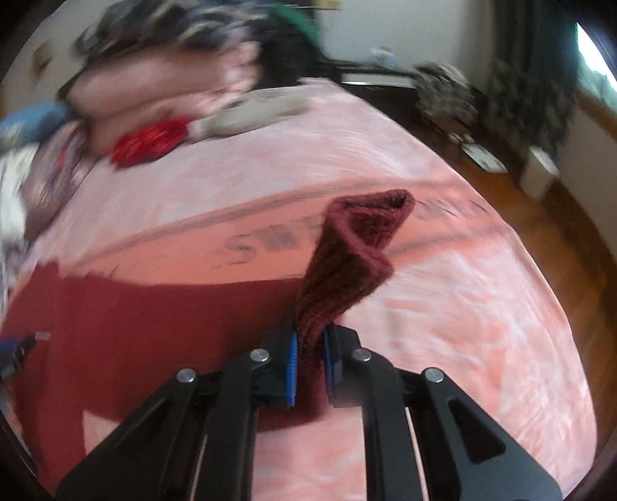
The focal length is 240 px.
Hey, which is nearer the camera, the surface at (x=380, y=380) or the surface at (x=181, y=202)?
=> The surface at (x=380, y=380).
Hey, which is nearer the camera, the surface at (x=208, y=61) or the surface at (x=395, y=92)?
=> The surface at (x=208, y=61).
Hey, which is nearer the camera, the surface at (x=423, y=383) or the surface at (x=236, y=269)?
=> The surface at (x=423, y=383).
